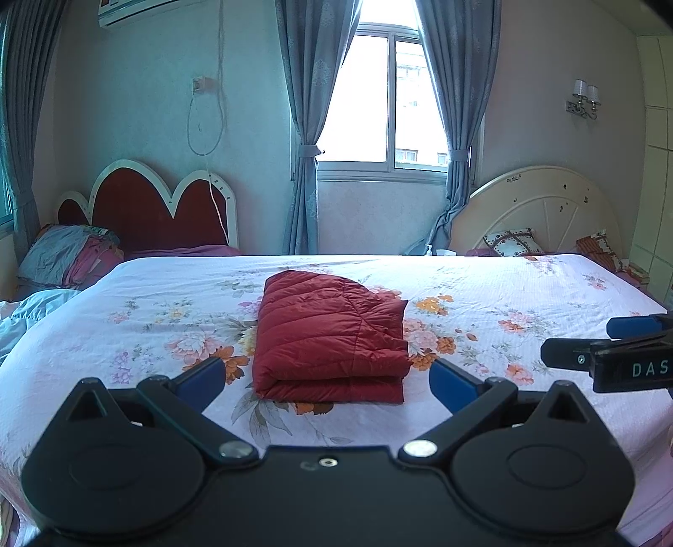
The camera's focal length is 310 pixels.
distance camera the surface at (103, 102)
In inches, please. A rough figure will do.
It's about 50 inches away.
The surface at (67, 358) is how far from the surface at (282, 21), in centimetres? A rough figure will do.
Roughly 163 centimetres.
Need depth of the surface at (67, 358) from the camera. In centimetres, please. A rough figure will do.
Roughly 40 centimetres from the viewpoint.
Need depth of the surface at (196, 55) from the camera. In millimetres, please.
Maybe 1240 millimetres.
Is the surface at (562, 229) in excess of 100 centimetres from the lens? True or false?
true
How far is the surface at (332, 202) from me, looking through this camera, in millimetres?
Depth: 1704 millimetres.
